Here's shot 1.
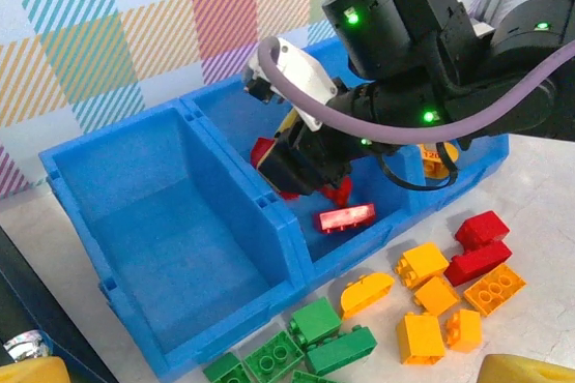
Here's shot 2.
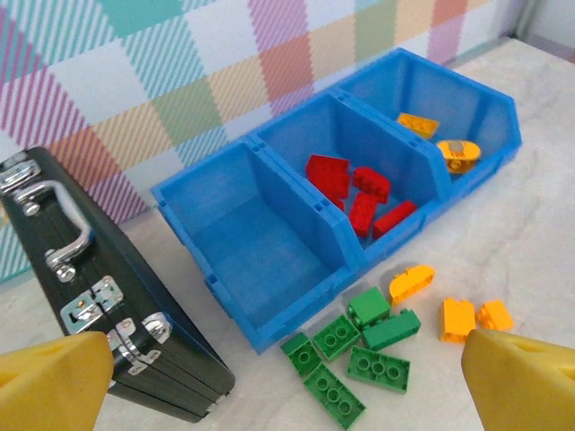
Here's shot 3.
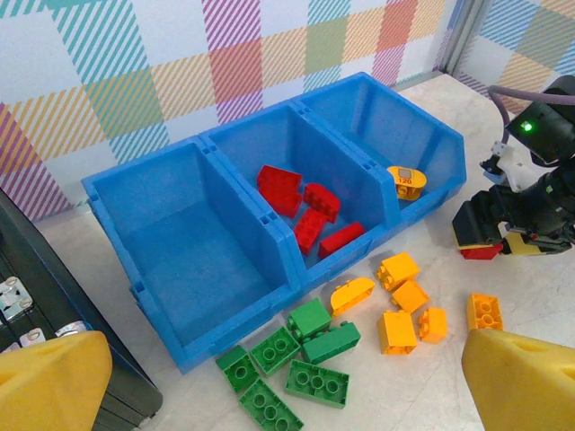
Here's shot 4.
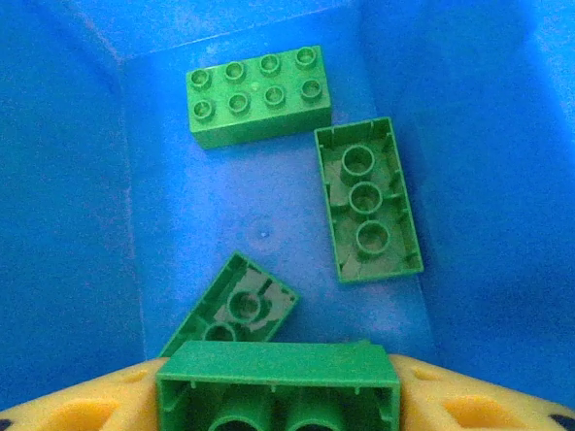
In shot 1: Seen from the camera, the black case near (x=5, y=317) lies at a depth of 19.3 centimetres.
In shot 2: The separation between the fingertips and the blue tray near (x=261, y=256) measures 41.6 centimetres.
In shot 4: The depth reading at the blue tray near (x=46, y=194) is 13.3 centimetres.
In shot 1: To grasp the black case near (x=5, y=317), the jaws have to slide left.
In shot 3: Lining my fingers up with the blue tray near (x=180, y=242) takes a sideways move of 14.3 centimetres to the left.
